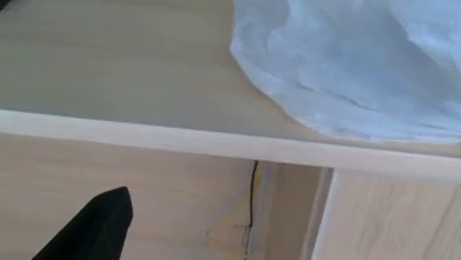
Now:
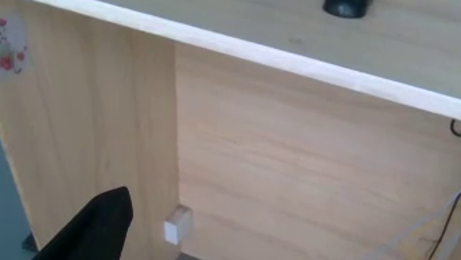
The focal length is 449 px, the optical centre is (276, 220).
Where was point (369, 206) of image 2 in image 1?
[172, 209]
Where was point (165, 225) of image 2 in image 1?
out of view
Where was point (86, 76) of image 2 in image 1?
out of view
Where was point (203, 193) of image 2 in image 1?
out of view
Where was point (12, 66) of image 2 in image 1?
out of view
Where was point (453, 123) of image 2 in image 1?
hidden
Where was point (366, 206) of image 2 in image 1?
[169, 209]
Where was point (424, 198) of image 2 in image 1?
[222, 189]
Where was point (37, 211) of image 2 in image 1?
out of view
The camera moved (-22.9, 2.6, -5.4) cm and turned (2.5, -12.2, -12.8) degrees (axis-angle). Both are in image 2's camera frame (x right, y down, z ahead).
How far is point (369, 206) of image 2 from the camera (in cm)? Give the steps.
In image 1: (172, 209)
Lens distortion: small
Corrected for the turn = (172, 209) rotated by (-2.5, 12.2, 12.8) degrees = (271, 217)
Shift in x = 271 - 369 = -98 px
Pixels from centre = 271 - 276 = -5 px
Depth = (focal length * move right - pixels from centre * move ahead) / shift = (449 * (-22.9) - (-5) * (-5.4)) / (-98) = (-10282.1 - 27) / (-98) = -10309.1 / (-98) = 105.2 cm
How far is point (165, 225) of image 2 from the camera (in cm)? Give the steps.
In image 1: out of view, so can't triangulate
Depth ~ 122.8 cm
